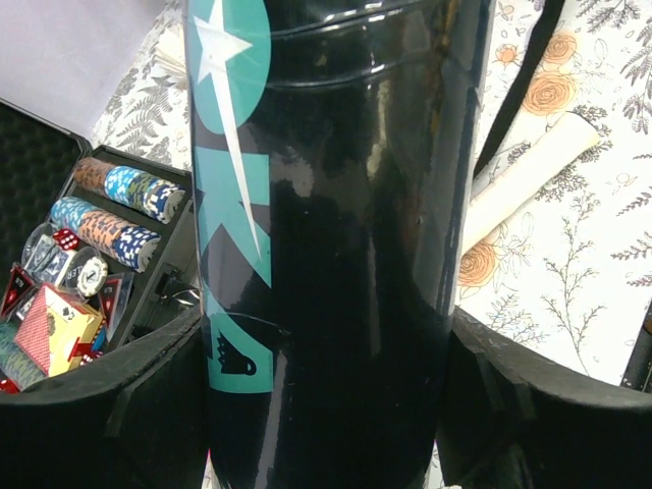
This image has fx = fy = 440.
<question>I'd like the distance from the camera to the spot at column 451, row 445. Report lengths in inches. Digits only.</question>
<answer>4.3</answer>
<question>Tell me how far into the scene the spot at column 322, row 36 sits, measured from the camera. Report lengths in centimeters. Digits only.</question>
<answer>6.7</answer>
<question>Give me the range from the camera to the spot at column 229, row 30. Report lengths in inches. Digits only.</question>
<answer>2.8</answer>
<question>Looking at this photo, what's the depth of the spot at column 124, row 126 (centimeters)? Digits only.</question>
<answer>61.2</answer>
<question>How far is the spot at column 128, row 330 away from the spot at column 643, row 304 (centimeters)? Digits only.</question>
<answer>39.7</answer>
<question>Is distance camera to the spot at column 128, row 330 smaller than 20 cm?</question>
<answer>no</answer>
